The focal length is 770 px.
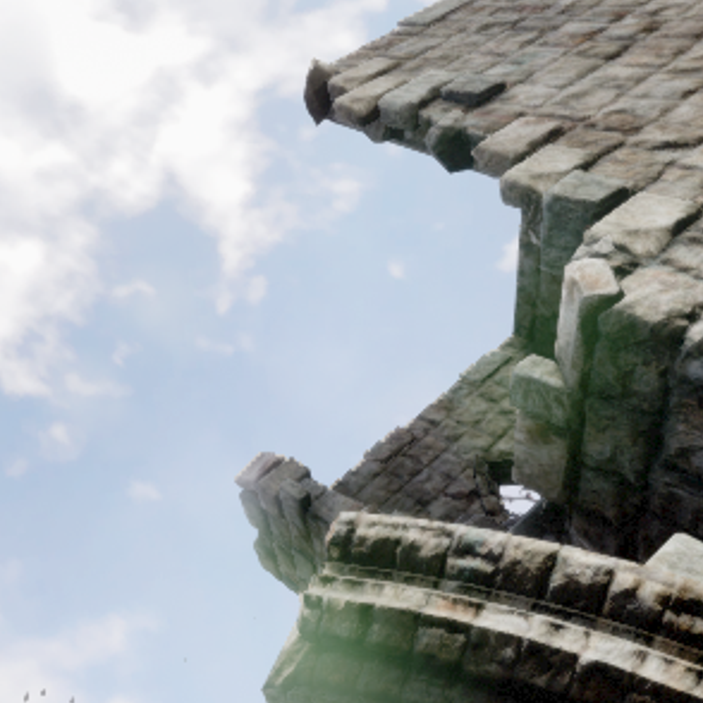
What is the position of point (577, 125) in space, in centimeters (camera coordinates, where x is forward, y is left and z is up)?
(606, -153, 160)

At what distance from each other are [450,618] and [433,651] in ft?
0.50

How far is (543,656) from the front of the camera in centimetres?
274

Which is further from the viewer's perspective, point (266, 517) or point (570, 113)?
point (266, 517)

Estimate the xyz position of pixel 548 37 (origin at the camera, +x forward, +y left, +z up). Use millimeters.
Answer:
(7544, -1656, 2798)

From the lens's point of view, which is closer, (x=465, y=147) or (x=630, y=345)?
(x=630, y=345)

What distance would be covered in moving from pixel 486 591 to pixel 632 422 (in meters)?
2.07

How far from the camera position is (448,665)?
9.39 feet

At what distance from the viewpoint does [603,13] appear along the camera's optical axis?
25.6ft

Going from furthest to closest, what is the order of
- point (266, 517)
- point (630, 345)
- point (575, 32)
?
point (266, 517) → point (575, 32) → point (630, 345)

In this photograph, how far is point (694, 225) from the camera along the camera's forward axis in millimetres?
4858

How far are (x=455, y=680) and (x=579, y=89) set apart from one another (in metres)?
5.04

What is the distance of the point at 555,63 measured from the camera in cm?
703

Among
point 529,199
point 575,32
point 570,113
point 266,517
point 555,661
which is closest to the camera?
point 555,661

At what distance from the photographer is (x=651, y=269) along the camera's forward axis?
15.0 feet

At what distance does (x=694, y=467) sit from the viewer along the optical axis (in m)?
4.54

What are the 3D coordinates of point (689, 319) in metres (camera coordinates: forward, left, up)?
(4.21, -1.59, 0.14)

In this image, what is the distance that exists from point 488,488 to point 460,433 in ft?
3.61

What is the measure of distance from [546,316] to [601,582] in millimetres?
9984

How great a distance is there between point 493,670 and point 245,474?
6800mm

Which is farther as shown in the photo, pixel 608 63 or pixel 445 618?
pixel 608 63

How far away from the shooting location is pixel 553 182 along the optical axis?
532 centimetres

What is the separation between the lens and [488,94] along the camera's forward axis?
6623 mm
